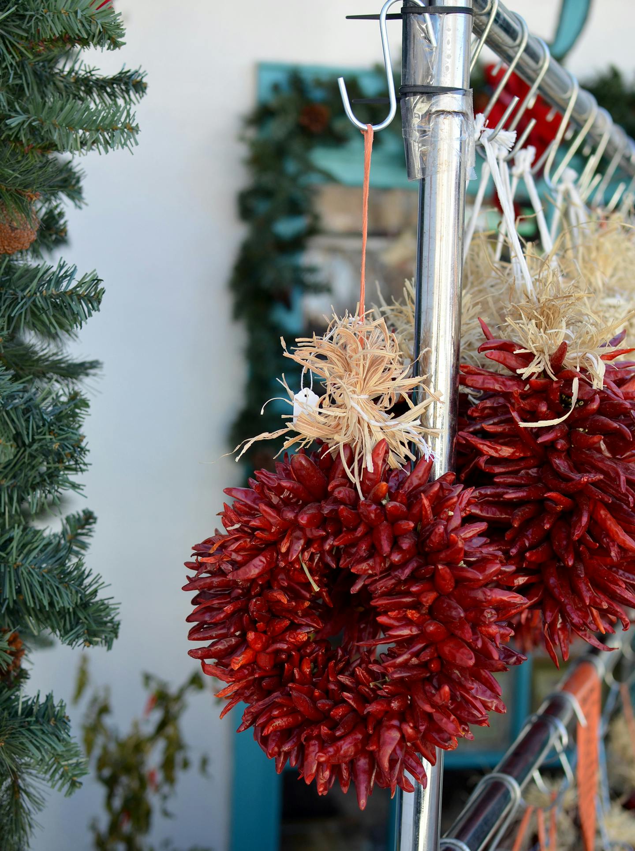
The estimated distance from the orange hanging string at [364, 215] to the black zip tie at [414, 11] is 6.6 in.
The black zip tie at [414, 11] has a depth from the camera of 33.7 in.
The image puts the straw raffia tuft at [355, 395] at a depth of 31.8 in.
